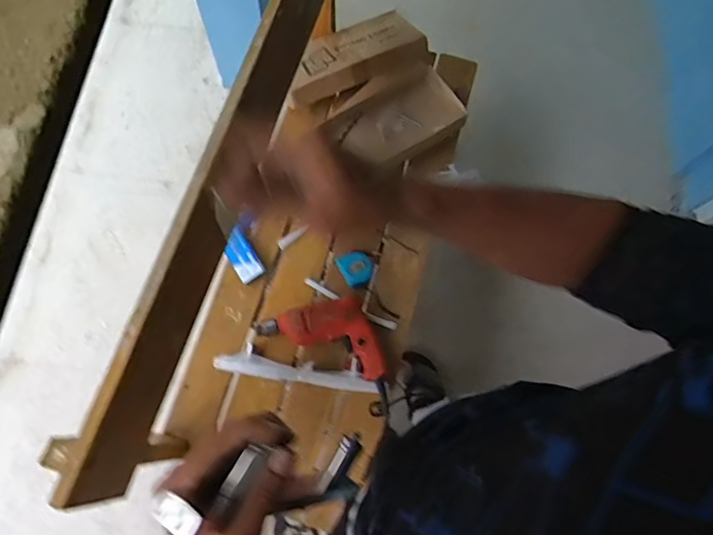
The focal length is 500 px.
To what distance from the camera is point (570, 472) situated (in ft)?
0.989

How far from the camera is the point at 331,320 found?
96.4cm

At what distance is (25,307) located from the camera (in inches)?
57.07

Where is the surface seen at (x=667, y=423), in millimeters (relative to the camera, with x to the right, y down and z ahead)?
(165, 83, 266)

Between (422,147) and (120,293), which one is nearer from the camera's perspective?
(422,147)

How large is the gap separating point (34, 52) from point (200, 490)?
2180mm

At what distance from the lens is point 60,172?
157.3cm

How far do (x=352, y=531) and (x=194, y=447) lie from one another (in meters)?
0.533

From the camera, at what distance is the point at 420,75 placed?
42.34 inches

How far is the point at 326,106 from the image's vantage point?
1.122m

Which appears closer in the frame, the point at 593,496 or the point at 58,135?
the point at 593,496

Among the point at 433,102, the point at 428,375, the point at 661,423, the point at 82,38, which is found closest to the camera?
the point at 661,423

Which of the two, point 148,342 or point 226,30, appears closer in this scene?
point 148,342

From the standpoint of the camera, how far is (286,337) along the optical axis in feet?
3.282

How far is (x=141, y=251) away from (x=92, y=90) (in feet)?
1.984

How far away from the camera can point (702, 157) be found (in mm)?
1419

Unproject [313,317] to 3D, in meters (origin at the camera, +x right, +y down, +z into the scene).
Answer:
(-0.083, 0.096, 0.962)

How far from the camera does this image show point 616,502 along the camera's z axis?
0.834 ft

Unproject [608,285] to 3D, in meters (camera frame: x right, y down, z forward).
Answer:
(0.207, 0.015, 0.411)

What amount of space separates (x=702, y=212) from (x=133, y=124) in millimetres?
1833

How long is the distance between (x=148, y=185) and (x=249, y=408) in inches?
35.72

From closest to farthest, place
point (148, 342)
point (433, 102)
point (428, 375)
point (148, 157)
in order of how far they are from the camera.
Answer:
point (148, 342) < point (433, 102) < point (428, 375) < point (148, 157)

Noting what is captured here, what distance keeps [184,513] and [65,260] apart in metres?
1.397
